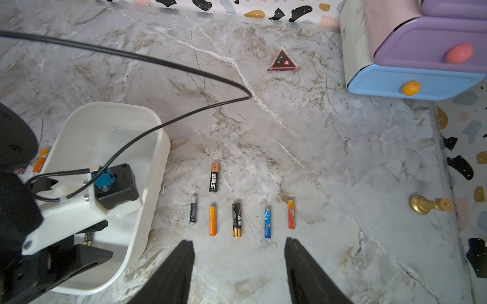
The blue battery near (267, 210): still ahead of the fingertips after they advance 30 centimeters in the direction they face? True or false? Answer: false
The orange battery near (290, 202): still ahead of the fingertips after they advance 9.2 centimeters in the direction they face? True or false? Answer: true
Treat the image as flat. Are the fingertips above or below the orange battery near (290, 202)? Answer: The fingertips appear below the orange battery near (290, 202) in the image.
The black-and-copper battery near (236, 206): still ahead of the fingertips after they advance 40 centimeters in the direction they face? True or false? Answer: false
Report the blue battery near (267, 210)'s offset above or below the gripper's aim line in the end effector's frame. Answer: For the arm to point straight at the blue battery near (267, 210), its up/down shift in the gripper's frame is 12.1 centimeters down.
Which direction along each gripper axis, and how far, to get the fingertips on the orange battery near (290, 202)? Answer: Move 8.2 centimeters to the right, 11.2 centimeters down and 16.0 centimeters forward.
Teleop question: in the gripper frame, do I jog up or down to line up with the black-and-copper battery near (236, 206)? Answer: The gripper should go down.
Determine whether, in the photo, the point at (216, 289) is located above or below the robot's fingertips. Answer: In the photo, the point at (216, 289) is below the robot's fingertips.
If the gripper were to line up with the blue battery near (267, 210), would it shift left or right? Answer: Right, I think.
